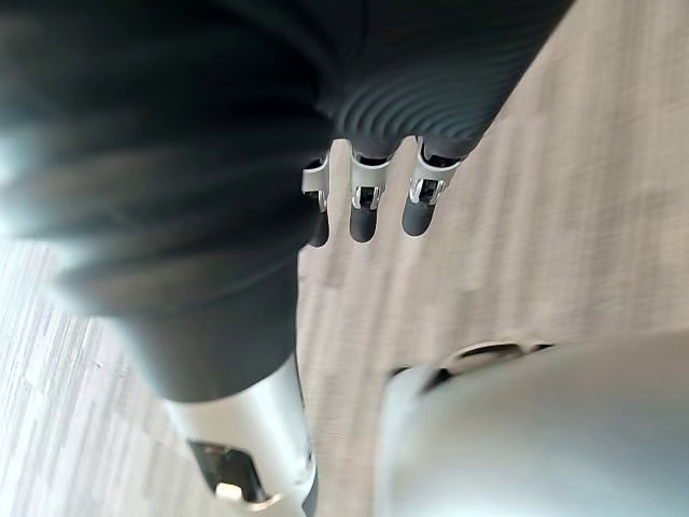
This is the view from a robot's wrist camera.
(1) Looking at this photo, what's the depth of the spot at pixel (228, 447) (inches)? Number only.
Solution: 2.7
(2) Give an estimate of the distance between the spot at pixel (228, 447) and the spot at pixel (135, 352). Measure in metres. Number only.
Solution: 0.027
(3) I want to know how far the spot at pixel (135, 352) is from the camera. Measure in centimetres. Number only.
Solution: 6.1
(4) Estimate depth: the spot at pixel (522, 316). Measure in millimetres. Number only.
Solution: 534
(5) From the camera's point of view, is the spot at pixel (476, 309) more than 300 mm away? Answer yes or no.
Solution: yes
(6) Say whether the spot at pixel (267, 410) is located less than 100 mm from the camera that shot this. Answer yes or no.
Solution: yes
